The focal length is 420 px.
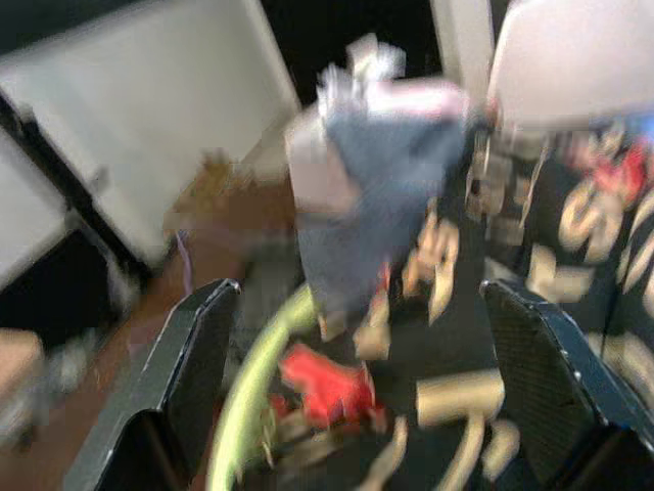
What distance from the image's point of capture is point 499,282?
4.09 inches

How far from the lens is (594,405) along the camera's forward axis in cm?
6.8

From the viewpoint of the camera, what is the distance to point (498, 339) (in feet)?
0.34

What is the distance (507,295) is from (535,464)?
1.39 inches

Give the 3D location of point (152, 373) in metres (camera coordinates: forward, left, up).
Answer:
(0.071, 0.030, -0.023)

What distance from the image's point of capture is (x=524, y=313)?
8.9cm

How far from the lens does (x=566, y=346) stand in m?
0.08

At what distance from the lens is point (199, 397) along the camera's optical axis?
0.269 ft

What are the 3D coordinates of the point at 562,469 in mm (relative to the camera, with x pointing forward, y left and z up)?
(73, -41, -40)

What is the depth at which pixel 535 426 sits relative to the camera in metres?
0.08

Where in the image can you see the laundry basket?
(250, 389)

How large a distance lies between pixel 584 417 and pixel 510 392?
0.03 meters

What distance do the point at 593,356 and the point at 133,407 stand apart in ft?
0.27

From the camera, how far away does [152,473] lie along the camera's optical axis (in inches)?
2.80
